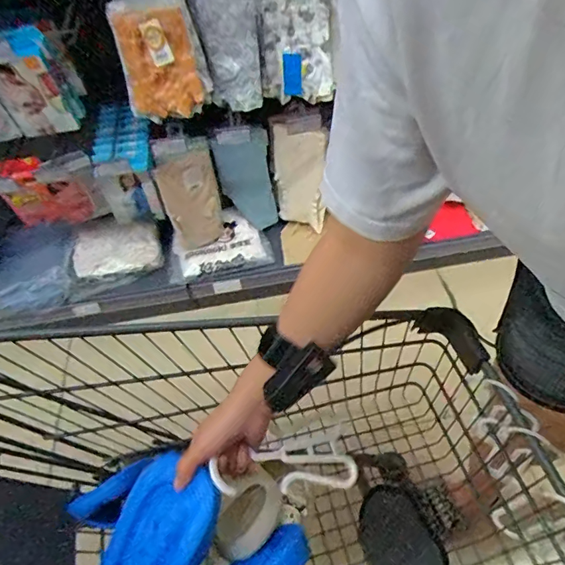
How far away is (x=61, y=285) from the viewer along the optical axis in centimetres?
129.6

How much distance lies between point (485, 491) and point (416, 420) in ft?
0.522

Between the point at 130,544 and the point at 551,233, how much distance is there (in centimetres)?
52.1

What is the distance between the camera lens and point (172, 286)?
1.380 metres

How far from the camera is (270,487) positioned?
60.6 cm

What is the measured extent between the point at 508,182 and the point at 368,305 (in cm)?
18.8

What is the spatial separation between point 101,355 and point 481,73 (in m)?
0.472

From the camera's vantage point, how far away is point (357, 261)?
399mm

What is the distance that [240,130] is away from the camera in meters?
1.034

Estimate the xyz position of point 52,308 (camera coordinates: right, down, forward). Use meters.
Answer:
(-0.658, 0.073, 1.284)

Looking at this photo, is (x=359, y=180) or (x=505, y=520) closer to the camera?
(x=359, y=180)

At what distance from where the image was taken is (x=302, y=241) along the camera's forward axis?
4.679 ft

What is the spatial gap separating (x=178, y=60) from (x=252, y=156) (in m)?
0.364

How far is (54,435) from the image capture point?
2.116 ft

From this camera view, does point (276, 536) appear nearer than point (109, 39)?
Yes

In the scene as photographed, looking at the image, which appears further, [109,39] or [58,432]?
[109,39]

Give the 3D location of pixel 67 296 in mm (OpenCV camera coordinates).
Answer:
(-622, 41, 1299)

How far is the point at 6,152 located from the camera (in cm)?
102.7

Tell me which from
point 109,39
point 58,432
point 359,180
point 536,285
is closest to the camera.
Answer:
point 359,180

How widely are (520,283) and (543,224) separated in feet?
1.220

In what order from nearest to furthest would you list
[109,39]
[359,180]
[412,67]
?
[412,67]
[359,180]
[109,39]

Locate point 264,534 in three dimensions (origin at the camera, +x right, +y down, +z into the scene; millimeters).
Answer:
(-23, 324, 577)

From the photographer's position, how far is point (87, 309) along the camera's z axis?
131.2 cm
